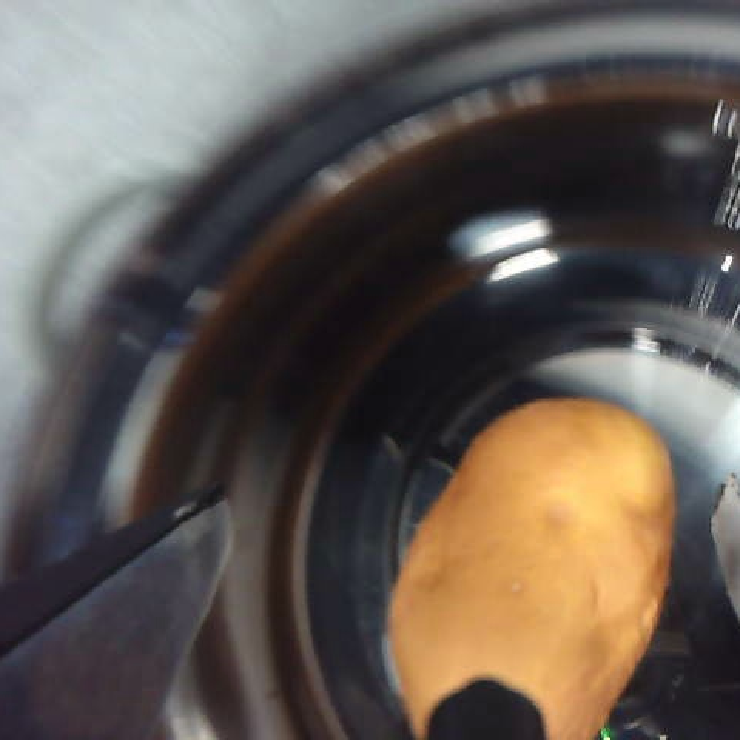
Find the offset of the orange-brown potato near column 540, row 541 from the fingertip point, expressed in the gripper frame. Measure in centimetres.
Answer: Roughly 1.4 centimetres right, 1.5 centimetres down and 0.8 centimetres forward.
